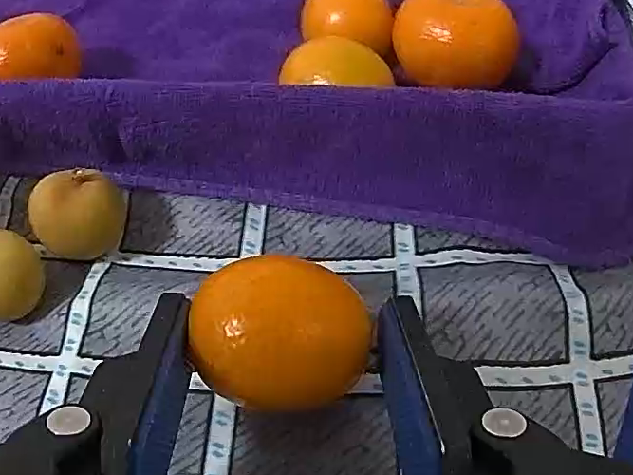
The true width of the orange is four centimetres.
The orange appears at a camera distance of ten centimetres.
